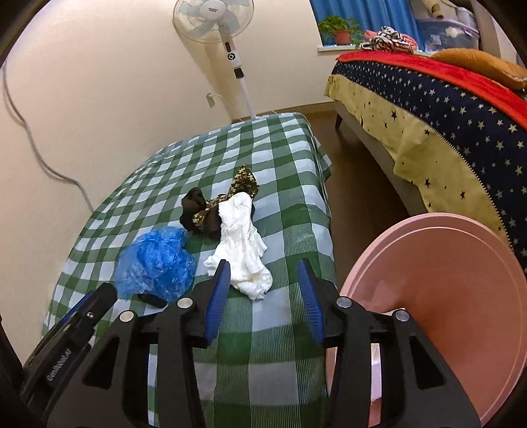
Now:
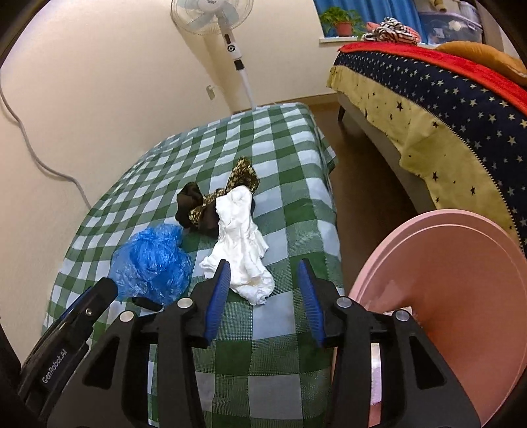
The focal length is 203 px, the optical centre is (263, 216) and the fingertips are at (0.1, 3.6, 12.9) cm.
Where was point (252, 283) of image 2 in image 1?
[252, 279]
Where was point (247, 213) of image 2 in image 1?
[248, 217]
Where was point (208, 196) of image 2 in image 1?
[211, 201]
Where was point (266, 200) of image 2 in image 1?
[265, 205]
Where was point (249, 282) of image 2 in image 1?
[250, 278]
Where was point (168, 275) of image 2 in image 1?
[172, 274]
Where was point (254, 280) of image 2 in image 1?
[254, 276]
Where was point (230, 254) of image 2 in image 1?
[231, 254]
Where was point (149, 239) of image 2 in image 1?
[155, 240]
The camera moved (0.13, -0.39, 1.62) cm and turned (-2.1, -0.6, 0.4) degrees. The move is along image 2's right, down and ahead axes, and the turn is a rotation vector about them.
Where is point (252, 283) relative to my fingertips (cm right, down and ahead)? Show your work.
In image 1: (252, 279)
Lens distortion: small
Corrected for the turn = (252, 279) rotated by (2.1, 0.6, -0.4) degrees = (255, 271)
Shift in y = 271 − 283 = -12 px
Pixels from centre = 271 − 216 = 55 px
Depth = (focal length × move down − pixels from centre × move ahead) ÷ shift = (203 × (-0.39) − 55 × 1.62) ÷ (-12) = (-79.17 − 89.1) ÷ (-12) = -168.27 ÷ (-12) = 14.0 cm
Right of the camera ≈ -0.8 cm
Down from the camera ≈ 4.8 cm
From the fingertips = (right, down, depth) − fingertips = (-0.8, 4.8, 14.0) − (0.1, 3.6, 12.9) = (-0.9, 1.2, 1.1) cm
Would the fingertips close on that exact spot? maybe
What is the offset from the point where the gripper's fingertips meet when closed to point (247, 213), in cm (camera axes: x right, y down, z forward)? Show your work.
In image 1: (248, 217)
Lens distortion: small
Corrected for the turn = (248, 217) rotated by (2.1, 0.6, -0.4) degrees = (250, 210)
Shift in x = 250 − 247 = 3 px, too small to triangulate
Depth by eye ≈ 16.4 cm
Right of the camera = (x − centre x) × depth ÷ focal length = (247 − 263) × 16.4 ÷ 203 = -1.3 cm
Down from the camera = (y − centre y) × depth ÷ focal length = (213 − 216) × 16.4 ÷ 203 = -0.2 cm
From the fingertips = (right, down, depth) − fingertips = (-1.3, -0.2, 16.4) − (0.1, 3.6, 12.9) = (-1.4, -3.8, 3.5) cm
Would the fingertips close on that exact spot? no
